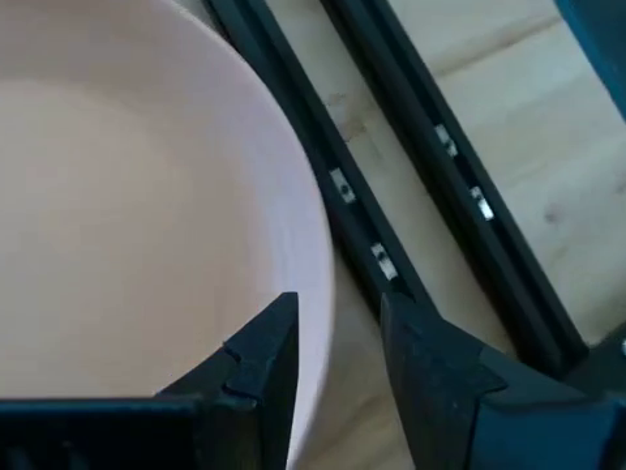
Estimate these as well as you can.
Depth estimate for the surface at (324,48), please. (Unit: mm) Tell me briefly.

Estimated at 210 millimeters.

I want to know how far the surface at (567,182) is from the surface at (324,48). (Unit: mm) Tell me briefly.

Just about 142 millimeters.

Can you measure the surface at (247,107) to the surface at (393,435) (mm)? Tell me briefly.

Somewhere around 151 millimeters.

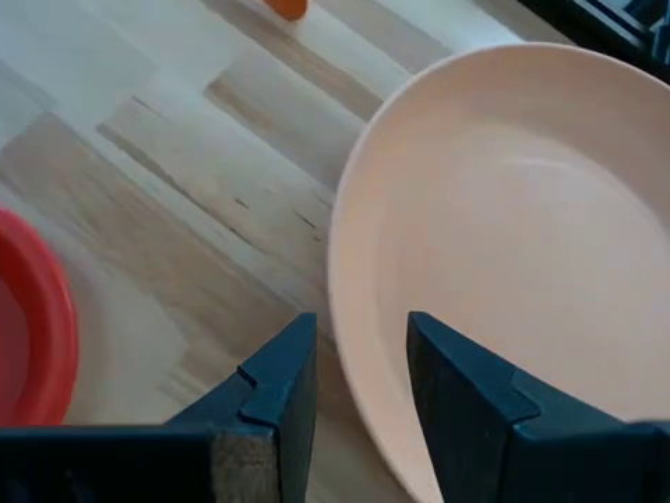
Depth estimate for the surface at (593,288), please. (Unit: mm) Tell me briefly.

Estimated at 239 millimeters.

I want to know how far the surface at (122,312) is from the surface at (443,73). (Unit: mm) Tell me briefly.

Just about 181 millimeters.

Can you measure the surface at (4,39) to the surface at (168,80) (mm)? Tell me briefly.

Somewhere around 76 millimeters.

